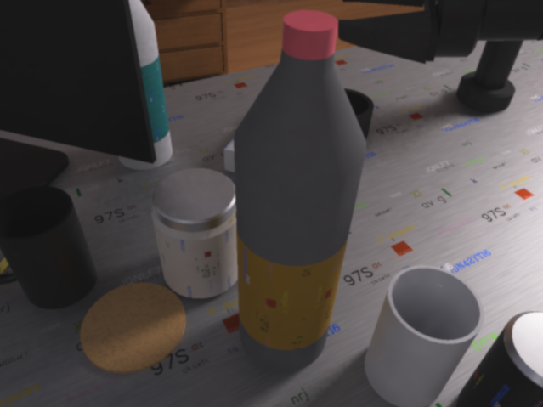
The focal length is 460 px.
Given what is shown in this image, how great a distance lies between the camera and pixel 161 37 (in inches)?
65.89

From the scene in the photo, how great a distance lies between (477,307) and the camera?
0.360 meters

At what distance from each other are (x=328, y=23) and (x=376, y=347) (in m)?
0.272

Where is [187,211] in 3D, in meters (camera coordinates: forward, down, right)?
(0.418, 0.008, -0.077)

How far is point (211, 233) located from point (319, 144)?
188 millimetres

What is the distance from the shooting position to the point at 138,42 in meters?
0.529

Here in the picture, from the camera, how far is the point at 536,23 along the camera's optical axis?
358 mm

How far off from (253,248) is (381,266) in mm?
246

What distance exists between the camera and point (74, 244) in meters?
0.442

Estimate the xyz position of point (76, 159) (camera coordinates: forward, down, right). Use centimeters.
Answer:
(65.6, -6.3, -27.7)

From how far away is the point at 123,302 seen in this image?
1.562 ft

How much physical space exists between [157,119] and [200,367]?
329 mm

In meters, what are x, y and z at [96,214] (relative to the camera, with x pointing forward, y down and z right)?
(0.575, 0.014, -0.219)

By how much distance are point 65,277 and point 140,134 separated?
0.522 ft

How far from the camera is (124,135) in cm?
47.5

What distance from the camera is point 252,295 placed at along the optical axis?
36.6cm

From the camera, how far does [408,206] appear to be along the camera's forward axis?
1.981 ft
